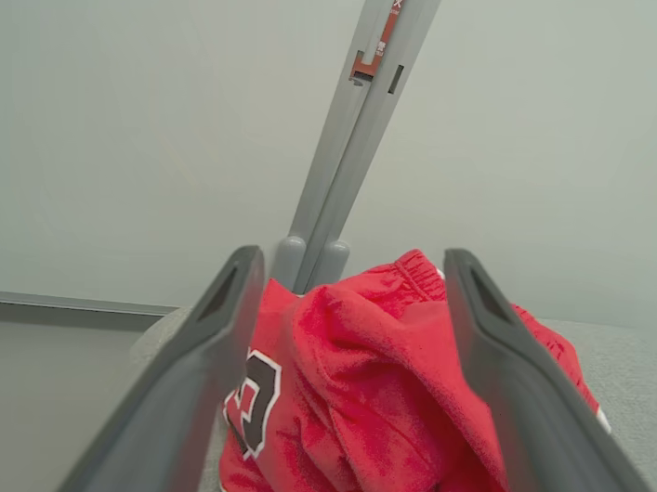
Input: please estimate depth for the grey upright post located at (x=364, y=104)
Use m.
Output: 0.554m
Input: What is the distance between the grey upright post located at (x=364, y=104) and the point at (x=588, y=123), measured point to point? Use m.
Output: 0.327m
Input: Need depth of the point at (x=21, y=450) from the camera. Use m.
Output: 0.538m
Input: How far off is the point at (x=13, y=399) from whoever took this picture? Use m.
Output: 0.579m
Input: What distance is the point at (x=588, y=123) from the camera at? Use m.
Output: 0.618m
